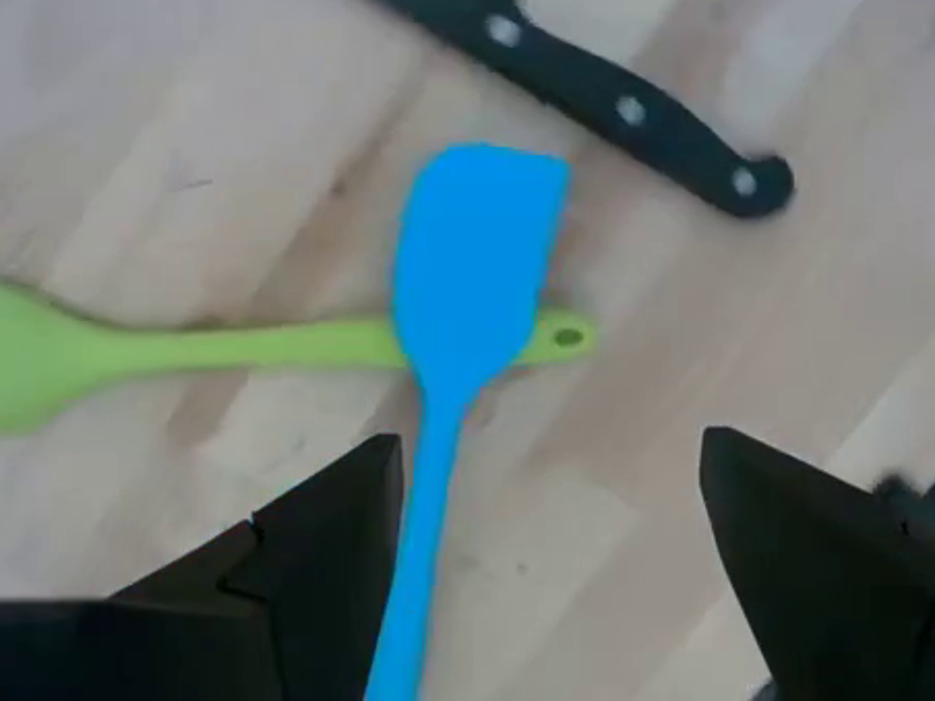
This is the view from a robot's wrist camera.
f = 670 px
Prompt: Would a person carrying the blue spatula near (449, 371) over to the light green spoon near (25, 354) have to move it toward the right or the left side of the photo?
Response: Left.

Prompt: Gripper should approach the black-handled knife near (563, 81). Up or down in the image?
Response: Up.

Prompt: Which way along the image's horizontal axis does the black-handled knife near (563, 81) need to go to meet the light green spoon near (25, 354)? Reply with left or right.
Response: Left.

